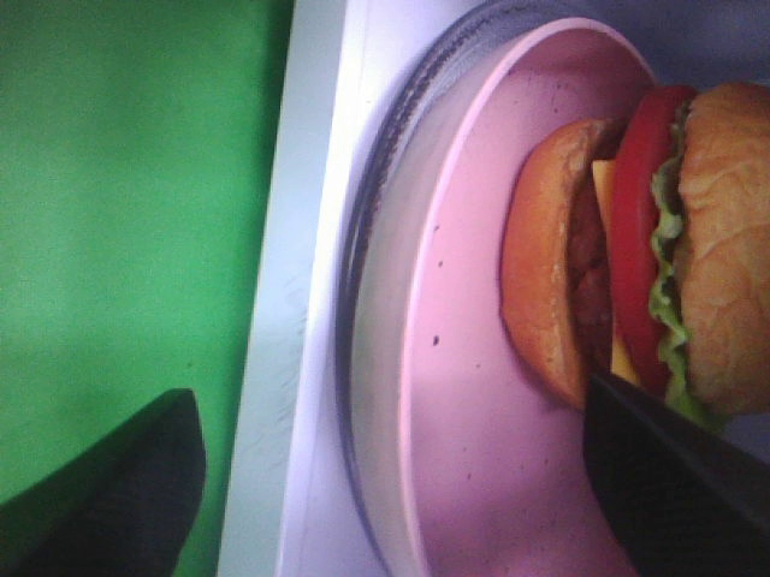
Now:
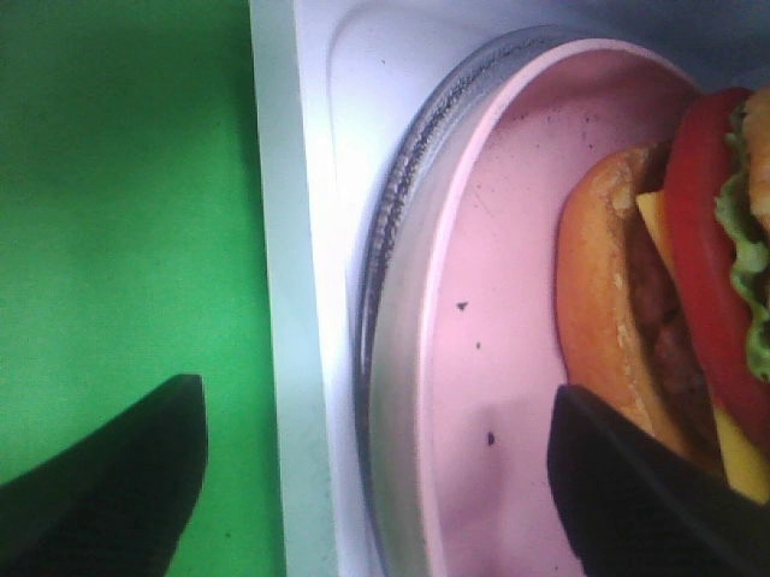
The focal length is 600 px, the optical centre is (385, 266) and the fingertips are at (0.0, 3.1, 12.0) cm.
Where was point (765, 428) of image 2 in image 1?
[646, 359]
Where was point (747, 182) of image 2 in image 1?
[680, 166]
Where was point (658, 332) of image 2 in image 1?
[584, 274]
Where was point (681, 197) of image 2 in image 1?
[627, 169]
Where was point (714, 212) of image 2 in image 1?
[650, 185]
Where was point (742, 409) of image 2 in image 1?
[635, 342]
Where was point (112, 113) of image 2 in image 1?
out of view
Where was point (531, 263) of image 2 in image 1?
[494, 203]
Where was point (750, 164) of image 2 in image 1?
[685, 152]
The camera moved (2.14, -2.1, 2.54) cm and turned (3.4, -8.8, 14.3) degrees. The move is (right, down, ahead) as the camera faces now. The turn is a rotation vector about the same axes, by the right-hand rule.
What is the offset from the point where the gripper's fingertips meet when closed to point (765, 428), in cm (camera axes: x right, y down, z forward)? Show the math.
In image 1: (646, 359)
Lens distortion: small
With the camera's turn undone = (646, 359) rotated by (-3.4, 8.8, -14.3) degrees = (788, 319)
Disparity in y = 319 - 428 = -109 px
Pixels from centre = 319 - 266 = 53 px
Depth = (focal length × move down - pixels from centre × move ahead) / disparity = (600 × (-2.1) - 53 × 2.54) / (-109) = (-1260 - 134.62) / (-109) = -1394.62 / (-109) = 12.8 cm
Right of the camera = (x - centre x) × depth / focal length = (765 - 385) × 12.8 / 600 = 8.1 cm
Down from the camera = (y - centre y) × depth / focal length = (428 - 266) × 12.8 / 600 = 3.5 cm
Offset = (right, down, depth) - fingertips = (8.1, 3.5, 12.8) - (0.0, 3.1, 12.0) = (8.1, 0.4, 0.8) cm
Between the fingers? no
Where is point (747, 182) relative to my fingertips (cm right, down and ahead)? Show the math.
In image 1: (680, 166)
Lens distortion: small
With the camera's turn undone = (680, 166) rotated by (-3.4, 8.8, -14.3) degrees = (766, 108)
Disparity in y = 108 - 182 = -74 px
Pixels from centre = 108 - 266 = -158 px
Depth = (focal length × move down - pixels from centre × move ahead) / disparity = (600 × (-2.1) - (-158) × 2.54) / (-74) = (-1260 - (-401.32)) / (-74) = -858.68 / (-74) = 11.6 cm
Right of the camera = (x - centre x) × depth / focal length = (747 - 385) × 11.6 / 600 = 7.0 cm
Down from the camera = (y - centre y) × depth / focal length = (182 - 266) × 11.6 / 600 = -1.6 cm
Offset = (right, down, depth) - fingertips = (7.0, -1.6, 11.6) - (0.0, 3.1, 12.0) = (7.0, -4.7, -0.4) cm
Between the fingers? no
